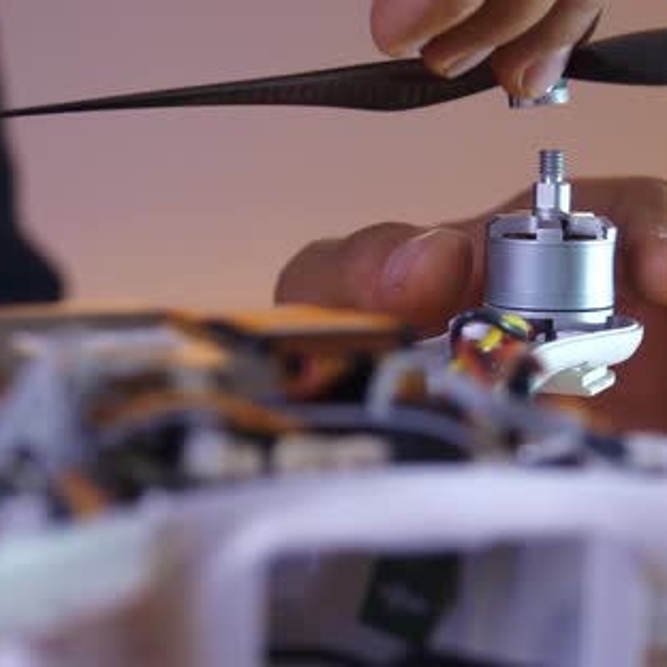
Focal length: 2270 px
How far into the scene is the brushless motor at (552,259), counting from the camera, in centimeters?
45.8cm
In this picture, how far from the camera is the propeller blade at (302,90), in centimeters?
54.2cm
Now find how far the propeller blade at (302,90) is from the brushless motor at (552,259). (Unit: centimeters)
10.7cm
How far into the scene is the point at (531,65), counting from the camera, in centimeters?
51.4cm
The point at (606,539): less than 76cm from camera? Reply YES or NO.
YES
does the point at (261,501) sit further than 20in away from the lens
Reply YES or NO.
NO
